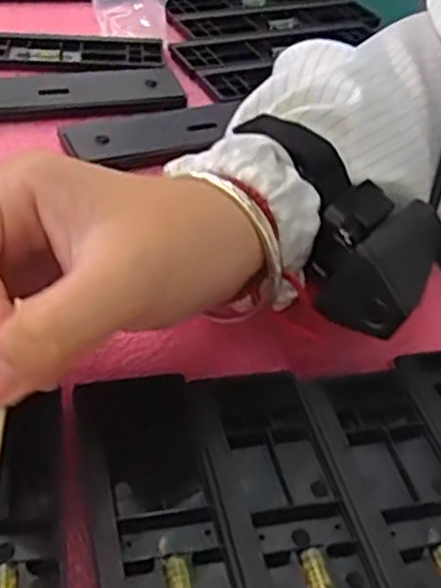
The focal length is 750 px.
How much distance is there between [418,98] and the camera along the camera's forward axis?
13.68 inches

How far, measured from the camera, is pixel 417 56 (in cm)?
36.3

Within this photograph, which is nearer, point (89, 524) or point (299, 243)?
point (89, 524)

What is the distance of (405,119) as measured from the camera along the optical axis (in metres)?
0.331

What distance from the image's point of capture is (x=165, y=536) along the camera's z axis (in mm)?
251

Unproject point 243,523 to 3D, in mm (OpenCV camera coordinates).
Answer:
(7, 74, 256)

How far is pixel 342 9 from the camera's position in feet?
1.943

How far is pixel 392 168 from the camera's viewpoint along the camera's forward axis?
31.7 cm

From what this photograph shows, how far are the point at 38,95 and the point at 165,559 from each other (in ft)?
0.963

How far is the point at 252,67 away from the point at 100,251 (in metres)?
0.305

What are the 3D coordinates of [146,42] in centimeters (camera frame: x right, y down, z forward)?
(-5.0, -17.3, 50.1)

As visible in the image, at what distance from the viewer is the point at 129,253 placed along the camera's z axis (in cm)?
22.6

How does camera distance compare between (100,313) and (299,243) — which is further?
(299,243)

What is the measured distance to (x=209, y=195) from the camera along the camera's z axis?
26.7 centimetres

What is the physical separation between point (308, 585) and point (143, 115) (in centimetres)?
28.6

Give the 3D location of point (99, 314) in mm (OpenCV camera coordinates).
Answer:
(-34, 5, 211)

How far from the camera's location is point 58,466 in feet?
0.857

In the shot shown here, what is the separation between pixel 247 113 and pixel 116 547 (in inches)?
7.79

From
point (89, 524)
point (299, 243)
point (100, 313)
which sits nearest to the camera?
point (100, 313)

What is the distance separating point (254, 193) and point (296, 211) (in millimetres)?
20

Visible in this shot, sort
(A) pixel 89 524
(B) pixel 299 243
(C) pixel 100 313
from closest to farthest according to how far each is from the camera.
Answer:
(C) pixel 100 313, (A) pixel 89 524, (B) pixel 299 243

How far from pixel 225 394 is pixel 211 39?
32.0cm
